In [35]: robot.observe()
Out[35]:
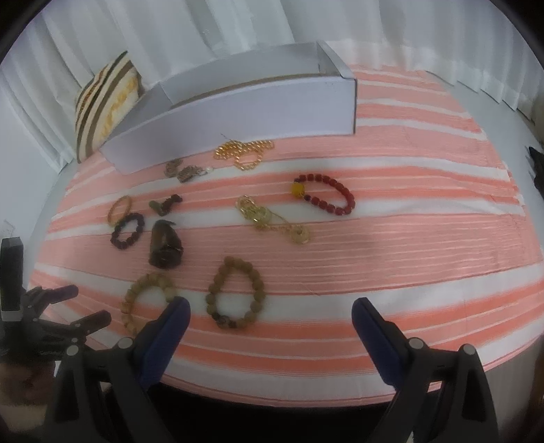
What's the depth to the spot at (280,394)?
5.7 inches
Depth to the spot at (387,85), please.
15.2 inches
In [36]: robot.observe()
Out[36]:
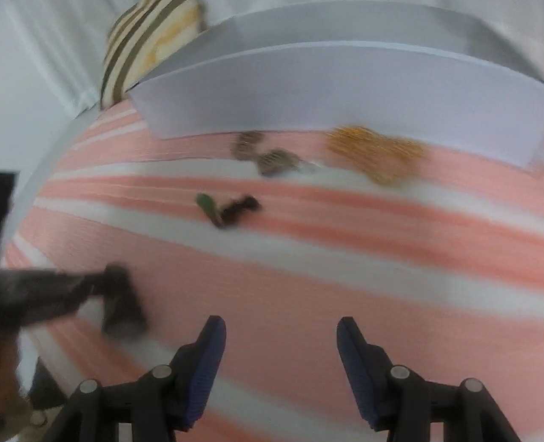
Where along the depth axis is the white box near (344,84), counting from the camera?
7.8 inches
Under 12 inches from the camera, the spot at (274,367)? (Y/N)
Y
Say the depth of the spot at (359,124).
9.0 inches
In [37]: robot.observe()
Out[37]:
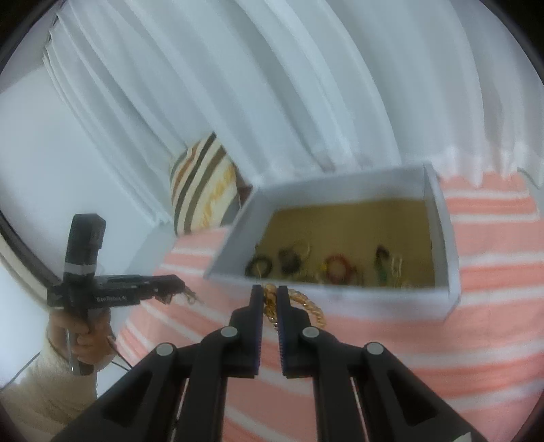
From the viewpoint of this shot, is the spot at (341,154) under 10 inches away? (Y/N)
N
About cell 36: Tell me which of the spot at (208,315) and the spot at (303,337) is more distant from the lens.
the spot at (208,315)
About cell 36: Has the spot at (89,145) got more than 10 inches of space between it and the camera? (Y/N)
Y
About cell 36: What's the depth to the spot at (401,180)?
7.6 inches
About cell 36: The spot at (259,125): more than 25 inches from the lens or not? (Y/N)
N
